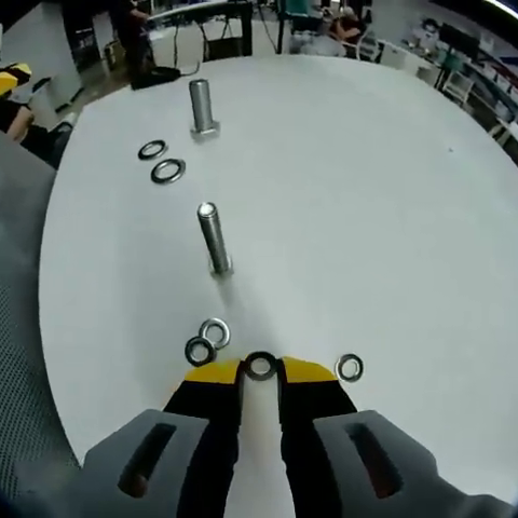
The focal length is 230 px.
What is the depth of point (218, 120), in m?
0.240
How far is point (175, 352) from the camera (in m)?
0.127
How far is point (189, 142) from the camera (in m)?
0.218
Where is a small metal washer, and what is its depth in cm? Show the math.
Pixel: (213, 323)
Edges: (204, 322), (229, 342)
Apparent size = √((229 − 204)² + (342 − 322)²) = 32 px
Real size ≈ 1.9 cm
Depth = focal length × real size ÷ apparent size = 230 × 1.9 ÷ 32 = 13.7 cm
